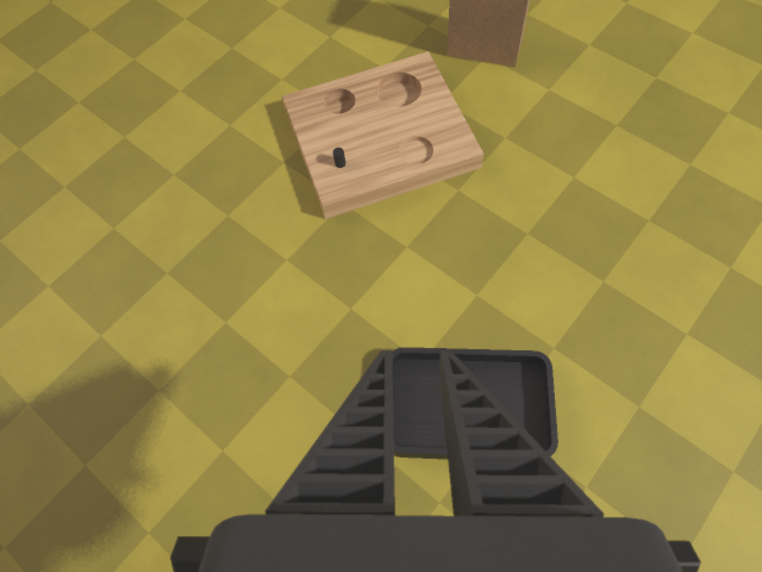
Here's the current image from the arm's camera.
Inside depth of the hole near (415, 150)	4mm
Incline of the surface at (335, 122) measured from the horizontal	0 degrees
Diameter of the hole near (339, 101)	22mm
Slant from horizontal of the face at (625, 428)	0 degrees
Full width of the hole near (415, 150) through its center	22mm
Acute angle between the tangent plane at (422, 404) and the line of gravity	90 degrees
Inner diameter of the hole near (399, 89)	30mm
